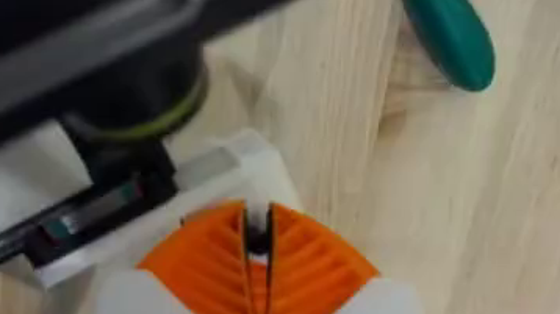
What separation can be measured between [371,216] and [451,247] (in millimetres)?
75

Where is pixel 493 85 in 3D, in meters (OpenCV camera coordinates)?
(0.147, -0.049, 0.409)

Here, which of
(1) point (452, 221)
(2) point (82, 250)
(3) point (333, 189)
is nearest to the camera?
(2) point (82, 250)

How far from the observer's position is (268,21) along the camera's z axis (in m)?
0.355

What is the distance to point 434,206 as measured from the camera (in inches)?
16.82

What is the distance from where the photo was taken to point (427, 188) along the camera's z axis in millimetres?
421

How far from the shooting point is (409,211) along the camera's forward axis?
42.3 centimetres

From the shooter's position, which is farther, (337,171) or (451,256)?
(451,256)

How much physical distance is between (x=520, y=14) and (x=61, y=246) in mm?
338

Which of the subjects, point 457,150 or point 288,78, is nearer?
point 288,78

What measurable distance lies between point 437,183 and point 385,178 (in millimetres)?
41

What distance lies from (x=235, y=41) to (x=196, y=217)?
0.185 meters

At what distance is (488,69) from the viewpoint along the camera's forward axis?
37.6cm

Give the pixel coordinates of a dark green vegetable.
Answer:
[448, 24]

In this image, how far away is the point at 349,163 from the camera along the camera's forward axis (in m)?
0.399

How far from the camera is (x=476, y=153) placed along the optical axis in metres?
0.422

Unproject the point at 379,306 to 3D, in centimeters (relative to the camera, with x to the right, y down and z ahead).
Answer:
(2.1, 3.2, 12.2)

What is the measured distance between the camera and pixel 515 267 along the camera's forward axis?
1.524 feet
